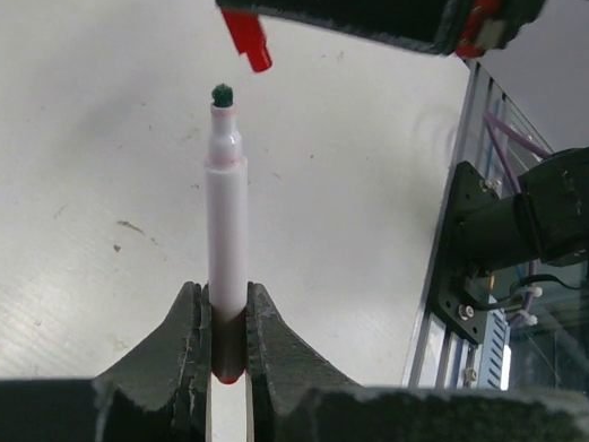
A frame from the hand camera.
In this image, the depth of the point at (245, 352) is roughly 11.9 centimetres.
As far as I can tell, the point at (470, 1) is 16.1 centimetres from the camera.
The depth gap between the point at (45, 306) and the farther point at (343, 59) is 24.9 centimetres.
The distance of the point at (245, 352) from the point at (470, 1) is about 12.8 centimetres.
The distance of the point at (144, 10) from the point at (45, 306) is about 21.5 centimetres.
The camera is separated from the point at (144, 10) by 33.1 centimetres.
